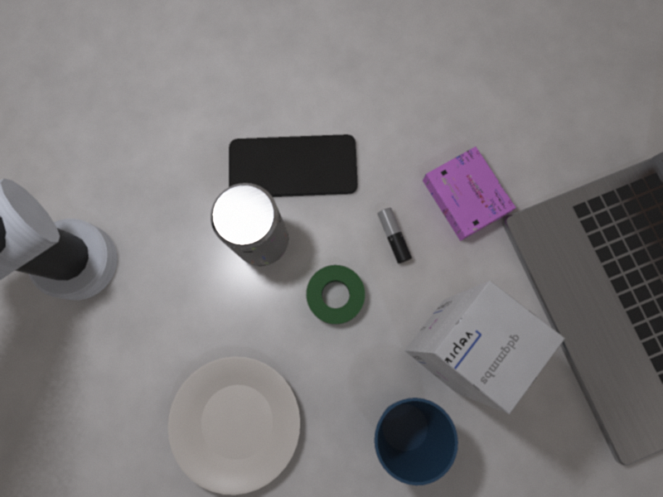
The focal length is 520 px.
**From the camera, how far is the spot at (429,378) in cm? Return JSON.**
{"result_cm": 59.0}

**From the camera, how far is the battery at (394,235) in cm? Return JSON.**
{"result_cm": 60.2}

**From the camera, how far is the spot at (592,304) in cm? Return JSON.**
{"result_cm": 59.1}

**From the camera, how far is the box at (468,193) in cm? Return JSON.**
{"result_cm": 60.1}

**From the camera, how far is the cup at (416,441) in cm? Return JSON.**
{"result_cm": 57.4}

